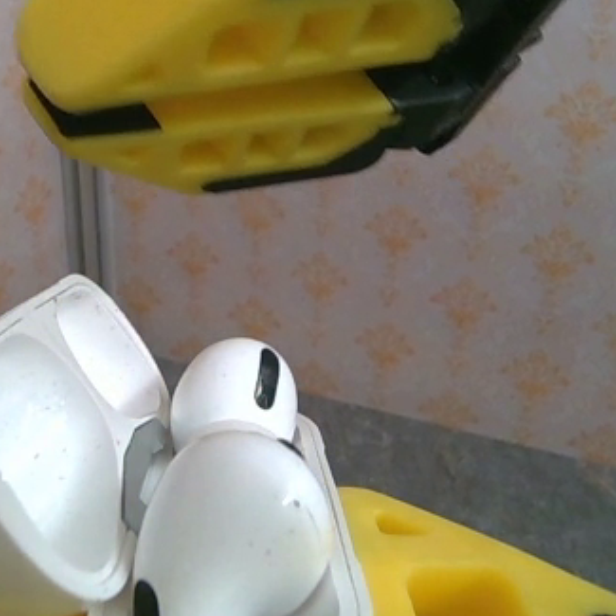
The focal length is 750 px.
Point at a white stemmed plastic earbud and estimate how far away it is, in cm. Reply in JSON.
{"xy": [235, 544], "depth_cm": 5.6}
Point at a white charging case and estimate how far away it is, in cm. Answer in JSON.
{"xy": [57, 459], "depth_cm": 6.0}
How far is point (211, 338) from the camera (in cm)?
83.4
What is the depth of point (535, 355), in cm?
68.9
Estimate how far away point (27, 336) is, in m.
0.073
